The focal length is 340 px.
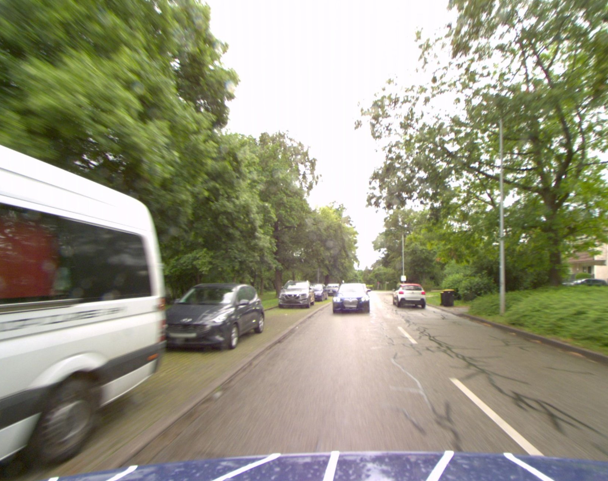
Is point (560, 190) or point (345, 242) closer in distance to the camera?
point (560, 190)

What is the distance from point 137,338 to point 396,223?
6187 cm

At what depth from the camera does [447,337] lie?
31.6 feet

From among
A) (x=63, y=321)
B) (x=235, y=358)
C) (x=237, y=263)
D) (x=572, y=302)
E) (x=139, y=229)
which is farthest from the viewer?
(x=237, y=263)

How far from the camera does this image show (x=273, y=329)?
38.2 feet

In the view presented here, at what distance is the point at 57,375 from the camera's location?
287 cm

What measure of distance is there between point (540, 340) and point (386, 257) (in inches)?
2429

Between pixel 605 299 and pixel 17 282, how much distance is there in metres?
11.7

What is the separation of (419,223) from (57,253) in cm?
5173

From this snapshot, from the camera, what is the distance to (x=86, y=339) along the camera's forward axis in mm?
3213

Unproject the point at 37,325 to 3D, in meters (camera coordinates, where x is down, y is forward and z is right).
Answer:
(0.66, 2.72, -2.00)

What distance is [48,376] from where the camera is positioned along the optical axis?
9.16 ft

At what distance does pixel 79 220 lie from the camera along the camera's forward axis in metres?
3.44

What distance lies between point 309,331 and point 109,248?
8134mm

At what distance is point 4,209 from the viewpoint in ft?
8.99

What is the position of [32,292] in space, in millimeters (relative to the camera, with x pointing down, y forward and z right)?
(435, 2891, -2141)

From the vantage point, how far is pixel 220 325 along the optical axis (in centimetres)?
745

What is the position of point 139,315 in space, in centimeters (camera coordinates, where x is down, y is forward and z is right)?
(88, 403, -186)

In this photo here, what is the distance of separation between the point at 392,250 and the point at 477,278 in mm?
44695

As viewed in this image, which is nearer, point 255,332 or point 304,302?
point 255,332

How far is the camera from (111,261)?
3769 mm

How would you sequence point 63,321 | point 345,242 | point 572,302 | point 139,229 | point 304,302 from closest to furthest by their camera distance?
point 63,321 → point 139,229 → point 572,302 → point 304,302 → point 345,242
